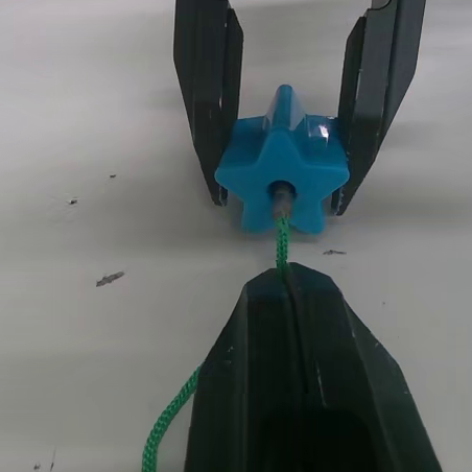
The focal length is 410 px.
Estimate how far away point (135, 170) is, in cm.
14.2
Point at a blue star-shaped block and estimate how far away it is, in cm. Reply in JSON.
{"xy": [291, 146], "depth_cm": 9.8}
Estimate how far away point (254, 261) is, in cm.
11.5
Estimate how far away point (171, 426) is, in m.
0.088
